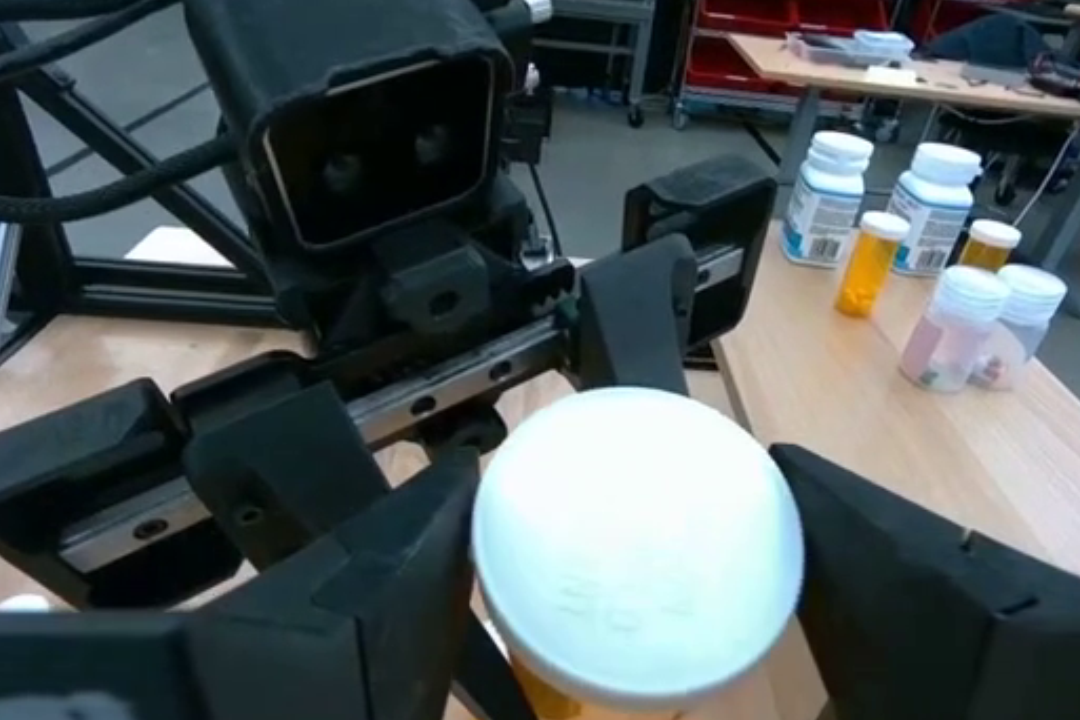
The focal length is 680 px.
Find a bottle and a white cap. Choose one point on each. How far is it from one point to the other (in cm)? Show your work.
Bottle: at (952, 333), depth ≈ 34.8 cm
White cap: at (638, 542), depth ≈ 9.1 cm
Offset across the image ≈ 19.7 cm
Depth offset = 34.8 - 9.1 = 25.7 cm
Total distance = sqrt(offset across the image^2 + depth offset^2) = sqrt(19.7^2 + 25.7^2) = 32.4 cm
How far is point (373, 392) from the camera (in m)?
0.153
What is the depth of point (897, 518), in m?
0.077
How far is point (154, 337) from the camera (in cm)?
58.4
